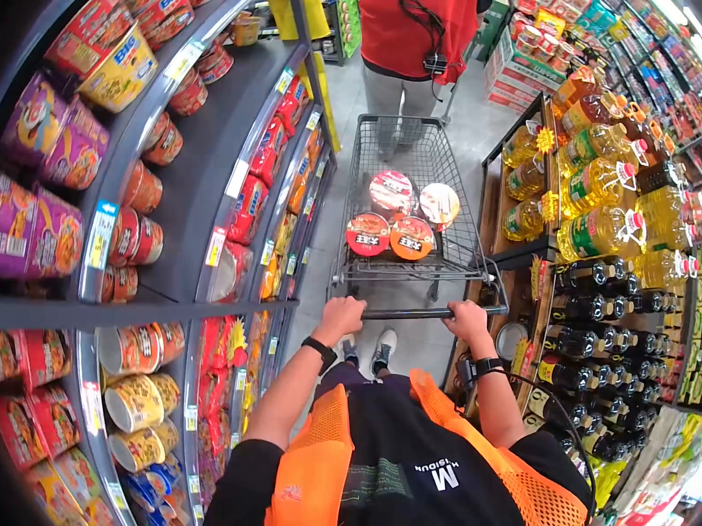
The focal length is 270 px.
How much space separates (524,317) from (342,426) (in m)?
0.974

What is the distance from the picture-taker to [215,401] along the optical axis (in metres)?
0.728

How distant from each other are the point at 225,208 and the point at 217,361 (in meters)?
0.471

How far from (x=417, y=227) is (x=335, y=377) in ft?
1.947

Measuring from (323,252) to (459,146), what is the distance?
1179mm

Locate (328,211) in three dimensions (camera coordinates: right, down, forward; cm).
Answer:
(-13.8, -31.4, 162.2)

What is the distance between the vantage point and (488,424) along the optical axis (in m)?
0.422

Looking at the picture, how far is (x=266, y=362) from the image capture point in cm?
115.1

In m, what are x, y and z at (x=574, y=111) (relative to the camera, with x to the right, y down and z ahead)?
(0.803, -0.561, 0.607)

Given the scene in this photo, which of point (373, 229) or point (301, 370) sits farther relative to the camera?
point (373, 229)

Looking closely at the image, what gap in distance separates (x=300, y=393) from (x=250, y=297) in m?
0.485

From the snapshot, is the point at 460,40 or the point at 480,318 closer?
the point at 480,318

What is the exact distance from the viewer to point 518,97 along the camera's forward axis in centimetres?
143.3

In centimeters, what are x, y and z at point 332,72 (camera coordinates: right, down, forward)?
(-18.5, -155.0, 180.2)

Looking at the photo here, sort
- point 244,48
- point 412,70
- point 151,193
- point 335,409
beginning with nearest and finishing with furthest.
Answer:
point 335,409, point 151,193, point 244,48, point 412,70

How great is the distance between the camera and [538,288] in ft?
2.476

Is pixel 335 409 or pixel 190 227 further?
pixel 190 227

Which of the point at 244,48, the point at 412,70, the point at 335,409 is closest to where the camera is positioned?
the point at 335,409

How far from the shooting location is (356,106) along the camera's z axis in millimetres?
1717

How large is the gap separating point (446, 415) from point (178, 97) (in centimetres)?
100.8

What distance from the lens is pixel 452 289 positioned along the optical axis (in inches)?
60.28

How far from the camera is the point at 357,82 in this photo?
1655mm

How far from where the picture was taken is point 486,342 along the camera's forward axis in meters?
0.543
